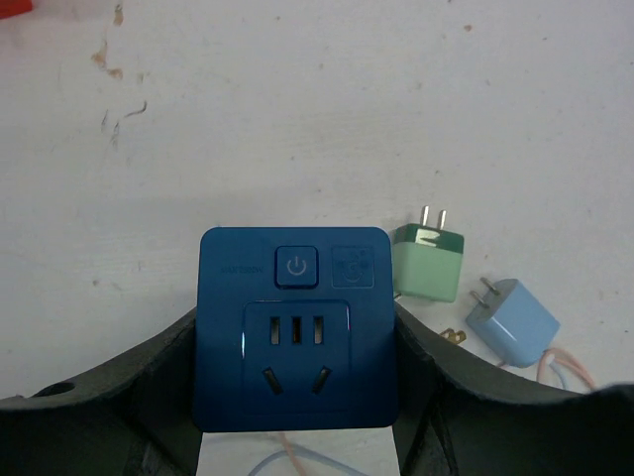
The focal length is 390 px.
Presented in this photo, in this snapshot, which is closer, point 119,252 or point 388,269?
point 388,269

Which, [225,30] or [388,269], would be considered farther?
[225,30]

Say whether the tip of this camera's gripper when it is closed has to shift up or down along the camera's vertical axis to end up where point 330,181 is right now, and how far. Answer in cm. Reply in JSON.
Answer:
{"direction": "up", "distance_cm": 6.4}

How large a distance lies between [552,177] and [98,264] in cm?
32.7

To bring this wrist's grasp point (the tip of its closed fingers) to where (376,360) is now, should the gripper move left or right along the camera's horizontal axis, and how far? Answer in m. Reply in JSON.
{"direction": "right", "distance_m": 0.024}

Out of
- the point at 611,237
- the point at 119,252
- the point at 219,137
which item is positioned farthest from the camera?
the point at 611,237

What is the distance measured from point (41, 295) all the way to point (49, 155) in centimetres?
8.3

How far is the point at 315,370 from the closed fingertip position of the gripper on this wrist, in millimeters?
41

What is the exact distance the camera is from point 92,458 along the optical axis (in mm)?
61

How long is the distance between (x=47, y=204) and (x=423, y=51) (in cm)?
27.7

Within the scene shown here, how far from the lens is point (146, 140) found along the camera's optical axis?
0.242 meters

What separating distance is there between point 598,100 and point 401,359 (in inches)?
13.13

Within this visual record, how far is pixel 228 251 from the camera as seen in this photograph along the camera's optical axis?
0.115 m

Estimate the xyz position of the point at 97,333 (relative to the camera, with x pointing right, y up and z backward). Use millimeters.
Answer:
(-131, -53, -221)

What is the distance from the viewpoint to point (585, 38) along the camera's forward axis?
32.7 centimetres

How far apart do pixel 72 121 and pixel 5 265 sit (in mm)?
93

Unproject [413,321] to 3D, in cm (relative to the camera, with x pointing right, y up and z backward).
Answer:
(2.7, -2.4, -11.6)

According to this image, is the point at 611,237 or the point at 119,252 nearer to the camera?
the point at 119,252

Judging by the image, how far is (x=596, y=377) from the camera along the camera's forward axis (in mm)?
283

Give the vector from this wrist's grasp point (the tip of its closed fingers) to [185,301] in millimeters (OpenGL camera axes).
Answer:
(-75, -12, -85)

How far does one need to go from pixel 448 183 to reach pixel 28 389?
290mm

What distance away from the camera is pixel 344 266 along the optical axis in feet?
0.380

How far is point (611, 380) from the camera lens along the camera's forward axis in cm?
28.5

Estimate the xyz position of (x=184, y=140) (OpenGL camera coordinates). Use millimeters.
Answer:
(-89, 65, -247)

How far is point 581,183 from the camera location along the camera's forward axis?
0.305 metres

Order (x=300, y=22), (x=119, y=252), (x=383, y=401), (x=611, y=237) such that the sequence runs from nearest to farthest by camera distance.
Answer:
(x=383, y=401) < (x=119, y=252) < (x=300, y=22) < (x=611, y=237)

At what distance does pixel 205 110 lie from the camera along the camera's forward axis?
0.827ft
